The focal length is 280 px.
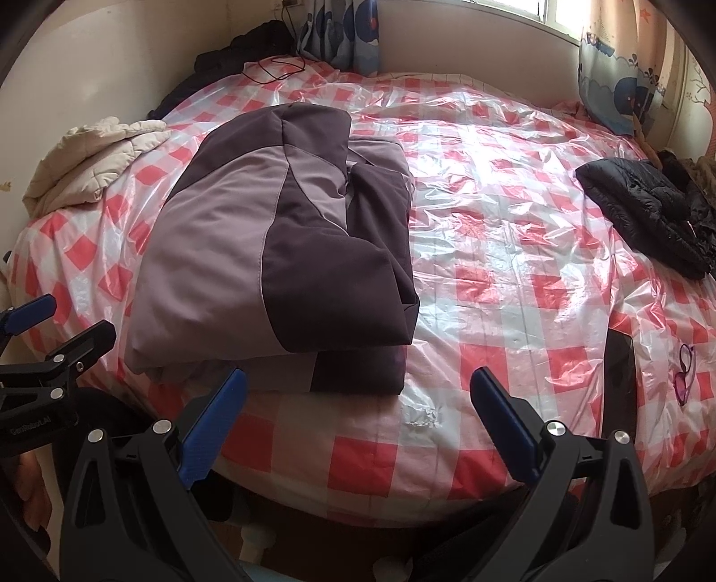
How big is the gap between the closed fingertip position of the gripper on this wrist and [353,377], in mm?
100

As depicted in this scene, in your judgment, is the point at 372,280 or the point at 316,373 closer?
the point at 372,280

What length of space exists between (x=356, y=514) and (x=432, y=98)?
98.5 centimetres

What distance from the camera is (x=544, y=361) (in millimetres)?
246

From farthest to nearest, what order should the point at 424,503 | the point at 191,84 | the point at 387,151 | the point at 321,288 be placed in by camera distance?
1. the point at 191,84
2. the point at 387,151
3. the point at 424,503
4. the point at 321,288

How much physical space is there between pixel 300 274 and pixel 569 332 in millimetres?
314

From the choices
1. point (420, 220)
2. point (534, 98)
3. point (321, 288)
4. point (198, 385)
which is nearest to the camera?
point (321, 288)

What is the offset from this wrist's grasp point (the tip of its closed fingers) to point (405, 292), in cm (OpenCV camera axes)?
(3.2, -3.6, 5.5)

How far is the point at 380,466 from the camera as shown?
20.4 centimetres

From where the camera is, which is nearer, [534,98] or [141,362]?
[141,362]

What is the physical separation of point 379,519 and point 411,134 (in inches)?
29.50

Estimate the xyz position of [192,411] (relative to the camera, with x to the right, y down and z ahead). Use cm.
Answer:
(-5.4, 3.9, 7.3)

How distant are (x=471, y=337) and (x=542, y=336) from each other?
0.093 m

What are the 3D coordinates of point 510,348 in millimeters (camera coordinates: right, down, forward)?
(169, 61, 263)

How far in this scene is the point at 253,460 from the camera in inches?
8.46

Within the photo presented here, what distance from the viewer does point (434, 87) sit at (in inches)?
29.52

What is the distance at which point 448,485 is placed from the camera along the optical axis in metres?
0.193

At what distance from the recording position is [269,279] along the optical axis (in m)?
0.161

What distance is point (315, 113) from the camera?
0.272 meters

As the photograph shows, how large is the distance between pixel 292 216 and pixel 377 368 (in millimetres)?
142

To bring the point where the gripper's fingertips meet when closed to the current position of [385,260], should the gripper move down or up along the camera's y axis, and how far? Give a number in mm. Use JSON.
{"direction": "up", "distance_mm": 56}

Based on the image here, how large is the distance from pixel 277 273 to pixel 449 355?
7.46 inches

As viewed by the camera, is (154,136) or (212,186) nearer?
(212,186)

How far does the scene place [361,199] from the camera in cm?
25.5

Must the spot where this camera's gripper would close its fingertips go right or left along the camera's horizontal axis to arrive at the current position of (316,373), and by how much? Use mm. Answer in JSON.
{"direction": "left", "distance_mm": 33}

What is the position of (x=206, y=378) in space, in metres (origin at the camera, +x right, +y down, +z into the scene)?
(-0.153, 0.088, 0.243)

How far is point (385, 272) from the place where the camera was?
0.558 feet
